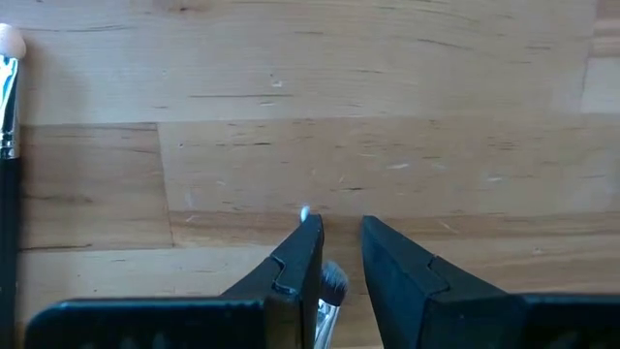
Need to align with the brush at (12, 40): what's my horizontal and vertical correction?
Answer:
Just 9.1 cm to the left and 6.0 cm up.
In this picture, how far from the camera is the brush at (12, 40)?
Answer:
8.2 cm from the camera.
